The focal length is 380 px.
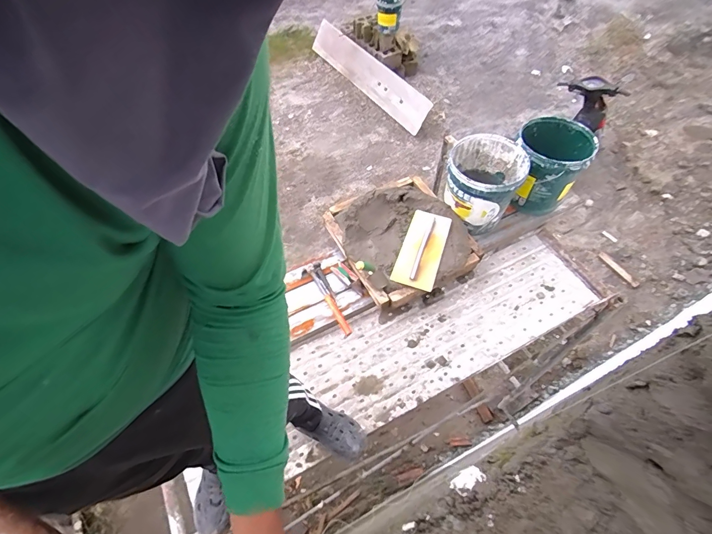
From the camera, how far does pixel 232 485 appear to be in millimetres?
363

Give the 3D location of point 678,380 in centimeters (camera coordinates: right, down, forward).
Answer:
(30.1, 10.5, 35.8)

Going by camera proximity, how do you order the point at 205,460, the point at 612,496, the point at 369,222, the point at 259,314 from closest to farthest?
the point at 259,314
the point at 612,496
the point at 205,460
the point at 369,222

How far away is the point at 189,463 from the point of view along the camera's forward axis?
40.61 inches

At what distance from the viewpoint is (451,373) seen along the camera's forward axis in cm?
140.9

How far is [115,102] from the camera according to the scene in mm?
130

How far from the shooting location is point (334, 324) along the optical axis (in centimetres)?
148.5

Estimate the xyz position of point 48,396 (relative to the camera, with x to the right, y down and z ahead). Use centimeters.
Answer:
(-23.4, 9.8, 29.2)

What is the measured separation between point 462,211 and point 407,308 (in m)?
0.464

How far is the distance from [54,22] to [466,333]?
1513 millimetres

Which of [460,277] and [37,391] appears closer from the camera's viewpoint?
[37,391]

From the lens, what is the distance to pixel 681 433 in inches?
14.43

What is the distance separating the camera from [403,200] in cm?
162.5

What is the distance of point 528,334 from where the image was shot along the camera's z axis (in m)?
1.486

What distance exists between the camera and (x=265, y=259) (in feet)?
1.117

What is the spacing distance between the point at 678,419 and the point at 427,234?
1.201 metres

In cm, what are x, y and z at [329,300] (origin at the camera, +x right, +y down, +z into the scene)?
(-10.4, 13.1, 150.6)

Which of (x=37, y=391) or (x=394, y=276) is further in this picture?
(x=394, y=276)

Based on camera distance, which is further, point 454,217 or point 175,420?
point 454,217

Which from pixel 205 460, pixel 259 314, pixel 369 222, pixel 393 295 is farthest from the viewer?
pixel 369 222

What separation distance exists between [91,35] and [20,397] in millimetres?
271

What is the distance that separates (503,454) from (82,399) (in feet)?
1.642

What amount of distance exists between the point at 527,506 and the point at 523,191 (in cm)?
144.1
